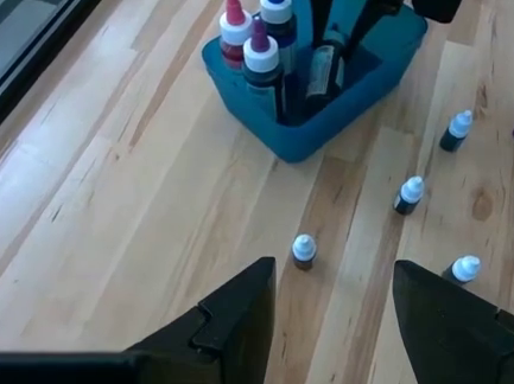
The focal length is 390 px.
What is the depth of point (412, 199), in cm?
32.0
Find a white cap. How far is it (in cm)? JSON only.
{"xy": [465, 267], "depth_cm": 28.4}
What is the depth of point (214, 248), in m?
0.328
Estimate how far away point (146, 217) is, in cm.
33.9
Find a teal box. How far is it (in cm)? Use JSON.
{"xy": [394, 26], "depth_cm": 37.1}
